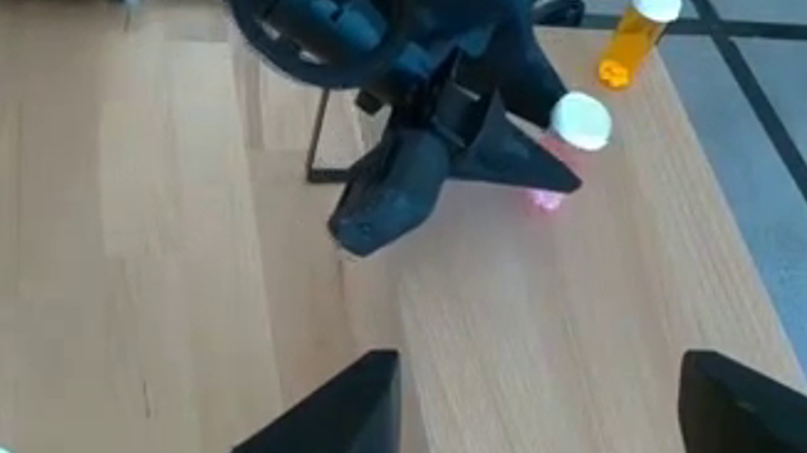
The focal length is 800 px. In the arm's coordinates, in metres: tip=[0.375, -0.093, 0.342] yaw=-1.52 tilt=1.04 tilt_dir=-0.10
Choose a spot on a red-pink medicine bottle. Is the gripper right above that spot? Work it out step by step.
Red-pink medicine bottle: at (578, 122)
Spot straight below the gripper: below the image
Offset right in the image ≈ 0.079 m
Offset up in the image ≈ 0.218 m
Image right, in the arm's axes = (cos(yaw), sin(yaw)) = (cos(-1.52), sin(-1.52)) = (0.051, -0.999)
Image up, in the arm's axes = (-sin(yaw), cos(yaw)) = (0.999, 0.051)
Move = offset right · image right + offset up · image up = 0.079 · (0.051, -0.999) + 0.218 · (0.999, 0.051) = (0.222, -0.068) m
Goal = tip + move = (0.375, -0.093) + (0.222, -0.068) = (0.597, -0.161) m
Distance to move = √(0.222² + (-0.068)²) = 0.232 m
Lined up (within 0.02 m)? 0.232 ≥ 0.02, so no
